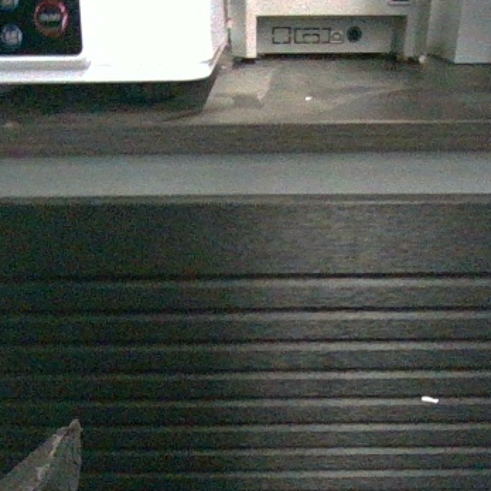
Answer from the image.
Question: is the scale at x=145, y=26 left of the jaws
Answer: Yes

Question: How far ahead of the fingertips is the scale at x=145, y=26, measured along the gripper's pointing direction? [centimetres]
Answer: 25.3 cm in the pointing direction.

